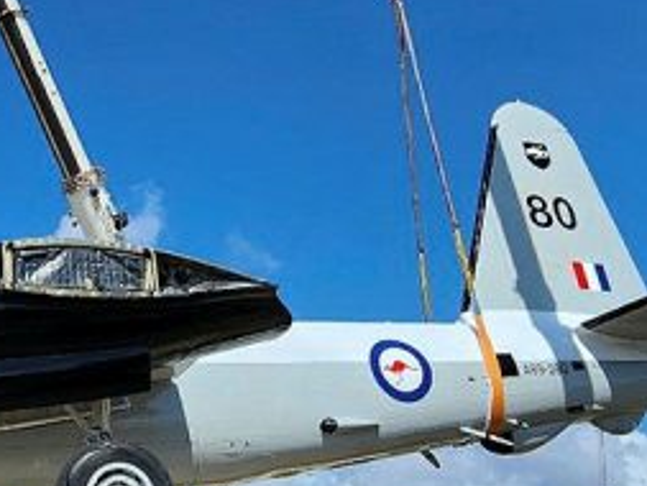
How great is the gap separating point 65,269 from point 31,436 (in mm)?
2651

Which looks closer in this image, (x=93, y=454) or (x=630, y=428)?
(x=93, y=454)

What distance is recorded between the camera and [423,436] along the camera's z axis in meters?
12.4

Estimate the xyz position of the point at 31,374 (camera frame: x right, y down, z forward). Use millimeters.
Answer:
(-2847, 1295, 8572)

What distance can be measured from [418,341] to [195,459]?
11.2 feet

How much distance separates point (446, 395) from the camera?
1236 cm

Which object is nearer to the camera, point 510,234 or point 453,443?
point 453,443

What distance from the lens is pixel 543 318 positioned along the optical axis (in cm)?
1406

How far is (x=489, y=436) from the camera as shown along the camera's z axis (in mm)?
12824

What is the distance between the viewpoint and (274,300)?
9649mm

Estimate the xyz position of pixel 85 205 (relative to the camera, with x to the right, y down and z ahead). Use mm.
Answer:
(-5535, -878, 20821)

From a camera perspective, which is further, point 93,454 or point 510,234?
point 510,234

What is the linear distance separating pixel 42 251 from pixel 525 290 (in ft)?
26.5

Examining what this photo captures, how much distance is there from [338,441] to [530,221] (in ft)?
17.4

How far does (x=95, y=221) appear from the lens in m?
20.7

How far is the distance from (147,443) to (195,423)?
65 centimetres

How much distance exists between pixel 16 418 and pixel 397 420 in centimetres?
502

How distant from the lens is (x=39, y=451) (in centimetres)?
1025

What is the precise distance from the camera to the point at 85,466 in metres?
8.80

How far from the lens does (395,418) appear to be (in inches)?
473

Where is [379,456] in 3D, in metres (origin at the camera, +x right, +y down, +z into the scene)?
(0.67, 2.85, 12.50)

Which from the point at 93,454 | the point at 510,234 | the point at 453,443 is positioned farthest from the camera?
the point at 510,234

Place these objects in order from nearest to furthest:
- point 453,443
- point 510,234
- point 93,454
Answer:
1. point 93,454
2. point 453,443
3. point 510,234
